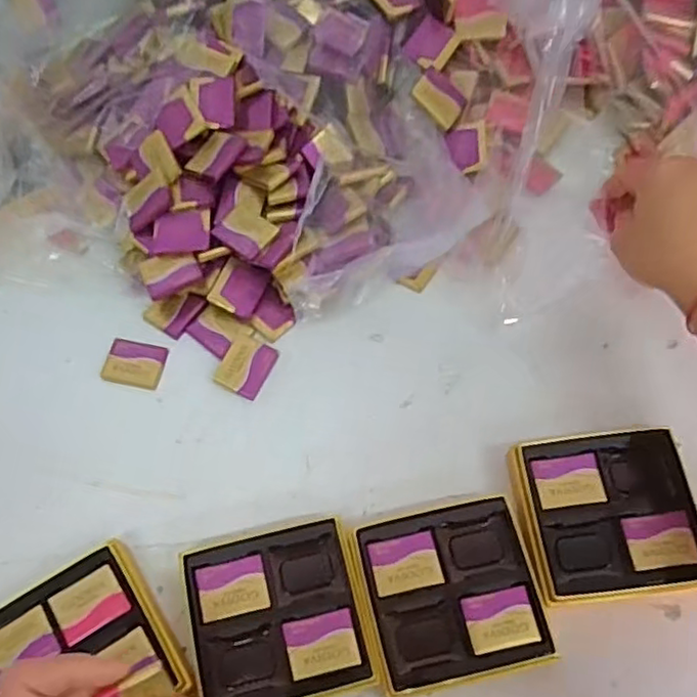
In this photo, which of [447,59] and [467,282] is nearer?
[467,282]

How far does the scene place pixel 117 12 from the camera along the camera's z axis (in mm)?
610

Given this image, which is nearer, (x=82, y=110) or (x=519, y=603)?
(x=519, y=603)

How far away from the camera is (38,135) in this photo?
50.4 cm

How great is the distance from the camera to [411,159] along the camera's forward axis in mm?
526

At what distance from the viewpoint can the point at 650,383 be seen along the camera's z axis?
45.4 cm

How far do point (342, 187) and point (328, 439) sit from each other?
18.2cm

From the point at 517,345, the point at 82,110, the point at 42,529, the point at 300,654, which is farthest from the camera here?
the point at 82,110

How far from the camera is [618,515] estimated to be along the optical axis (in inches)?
15.03

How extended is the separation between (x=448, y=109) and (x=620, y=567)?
35.0 centimetres

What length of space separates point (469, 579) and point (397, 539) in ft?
0.152

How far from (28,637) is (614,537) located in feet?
1.116

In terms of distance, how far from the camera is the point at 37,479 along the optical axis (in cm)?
42.9

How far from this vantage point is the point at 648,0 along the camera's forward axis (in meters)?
0.554

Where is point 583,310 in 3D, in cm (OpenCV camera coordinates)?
(16.5, -2.5, 47.4)

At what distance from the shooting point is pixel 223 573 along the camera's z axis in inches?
14.46

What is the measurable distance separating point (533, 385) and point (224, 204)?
0.252 metres

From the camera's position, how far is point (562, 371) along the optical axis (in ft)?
1.486

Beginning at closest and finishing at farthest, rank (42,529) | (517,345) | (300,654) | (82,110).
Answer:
(300,654), (42,529), (517,345), (82,110)

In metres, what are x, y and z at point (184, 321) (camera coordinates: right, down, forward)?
(-0.117, -0.018, 0.480)

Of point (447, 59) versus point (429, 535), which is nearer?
point (429, 535)

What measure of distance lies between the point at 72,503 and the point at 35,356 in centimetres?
11.9

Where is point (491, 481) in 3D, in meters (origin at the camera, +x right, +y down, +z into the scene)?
(0.092, 0.086, 0.416)
